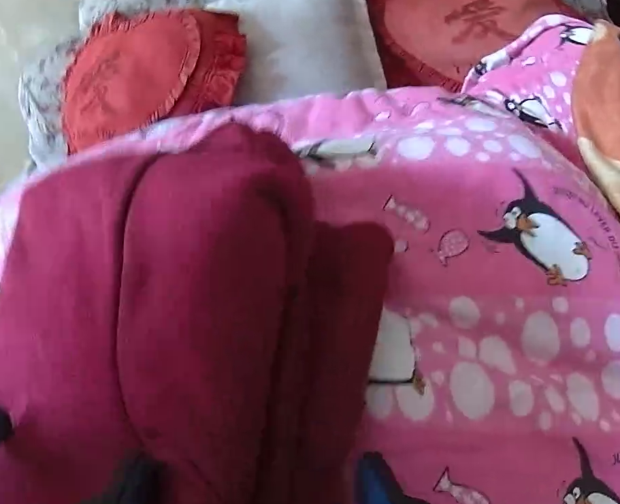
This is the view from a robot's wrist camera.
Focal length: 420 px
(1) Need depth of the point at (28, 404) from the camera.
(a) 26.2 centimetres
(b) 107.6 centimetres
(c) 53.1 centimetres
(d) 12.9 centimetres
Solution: d
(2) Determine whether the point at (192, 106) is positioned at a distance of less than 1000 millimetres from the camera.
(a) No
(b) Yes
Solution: b
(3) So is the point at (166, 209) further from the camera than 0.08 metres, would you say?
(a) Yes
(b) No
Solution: a
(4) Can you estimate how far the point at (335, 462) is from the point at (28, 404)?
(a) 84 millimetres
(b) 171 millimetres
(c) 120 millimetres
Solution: c
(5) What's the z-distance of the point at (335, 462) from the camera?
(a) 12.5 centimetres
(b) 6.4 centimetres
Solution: a
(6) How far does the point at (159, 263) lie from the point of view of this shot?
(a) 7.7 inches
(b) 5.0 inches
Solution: b
